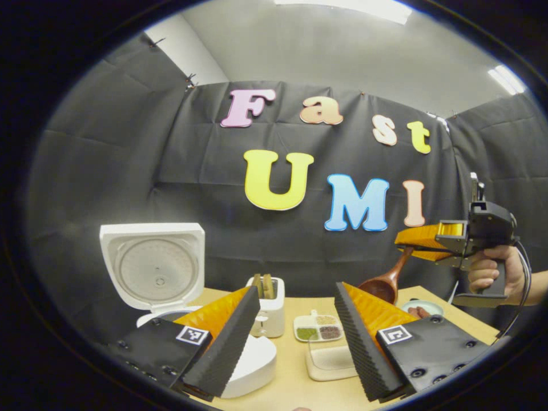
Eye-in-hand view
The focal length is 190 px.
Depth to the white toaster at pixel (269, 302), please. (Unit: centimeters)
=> 49.3 centimetres
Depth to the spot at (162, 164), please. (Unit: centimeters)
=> 94.2 centimetres
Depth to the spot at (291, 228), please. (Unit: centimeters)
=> 94.1 centimetres
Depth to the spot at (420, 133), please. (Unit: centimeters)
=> 88.3 centimetres
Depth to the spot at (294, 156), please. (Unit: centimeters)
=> 96.0 centimetres
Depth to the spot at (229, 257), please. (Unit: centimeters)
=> 94.2 centimetres
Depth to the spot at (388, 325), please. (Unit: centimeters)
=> 6.4 centimetres
